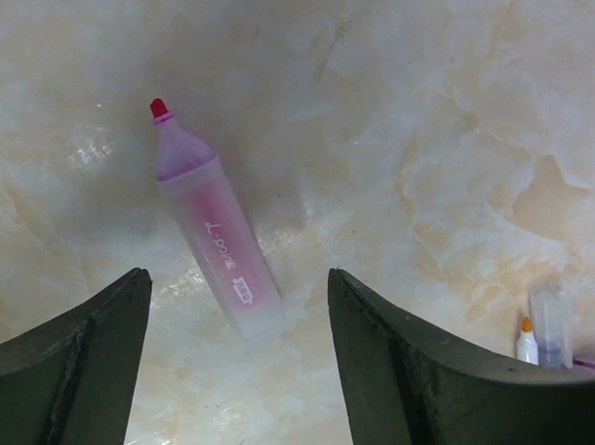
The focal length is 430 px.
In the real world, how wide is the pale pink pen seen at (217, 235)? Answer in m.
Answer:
0.024 m
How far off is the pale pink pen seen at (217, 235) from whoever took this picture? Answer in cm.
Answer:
15.9 cm
